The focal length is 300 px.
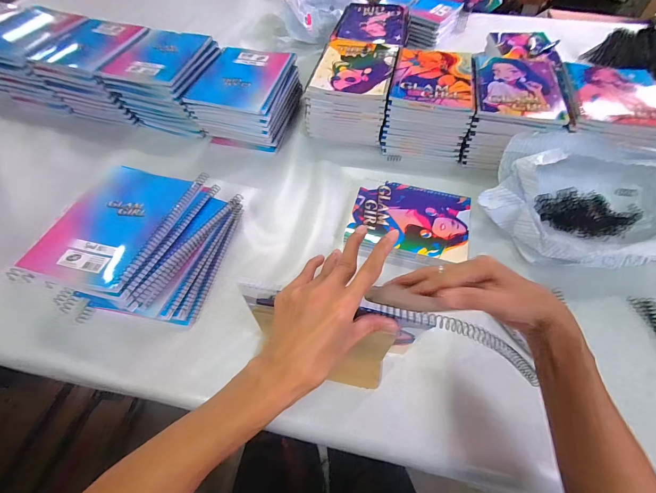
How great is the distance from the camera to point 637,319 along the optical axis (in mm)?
443

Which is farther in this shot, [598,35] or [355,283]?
[598,35]

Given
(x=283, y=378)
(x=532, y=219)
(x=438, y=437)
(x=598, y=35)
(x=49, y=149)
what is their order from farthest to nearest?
(x=598, y=35)
(x=49, y=149)
(x=532, y=219)
(x=438, y=437)
(x=283, y=378)

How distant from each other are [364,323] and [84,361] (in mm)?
415

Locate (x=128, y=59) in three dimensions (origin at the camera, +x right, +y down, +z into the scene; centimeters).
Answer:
(-42.3, -39.7, 64.4)

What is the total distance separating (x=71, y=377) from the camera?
40.9 centimetres

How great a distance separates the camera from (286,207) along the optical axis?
1.853 ft

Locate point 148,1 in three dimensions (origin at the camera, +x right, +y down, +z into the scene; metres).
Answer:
(-0.676, -0.918, 1.139)

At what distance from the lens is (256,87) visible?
22.99 inches

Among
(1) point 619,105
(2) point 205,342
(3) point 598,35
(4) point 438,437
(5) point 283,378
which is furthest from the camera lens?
(3) point 598,35

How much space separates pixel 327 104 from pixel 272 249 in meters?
0.312

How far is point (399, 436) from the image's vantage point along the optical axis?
375 millimetres

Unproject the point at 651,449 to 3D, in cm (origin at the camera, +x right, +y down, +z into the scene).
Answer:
(38.0, 23.8, 35.6)

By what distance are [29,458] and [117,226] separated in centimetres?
65.3

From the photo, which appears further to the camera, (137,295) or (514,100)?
(514,100)

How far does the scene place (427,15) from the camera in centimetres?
82.8

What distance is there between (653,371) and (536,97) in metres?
0.468

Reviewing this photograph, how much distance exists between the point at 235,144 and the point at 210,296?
0.369 m

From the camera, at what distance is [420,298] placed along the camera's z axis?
10.92 inches

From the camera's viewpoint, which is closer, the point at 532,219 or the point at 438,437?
the point at 438,437

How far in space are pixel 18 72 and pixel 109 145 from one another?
0.264 m

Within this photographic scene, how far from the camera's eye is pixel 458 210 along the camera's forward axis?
1.736 feet

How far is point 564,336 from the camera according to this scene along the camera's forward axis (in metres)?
0.279
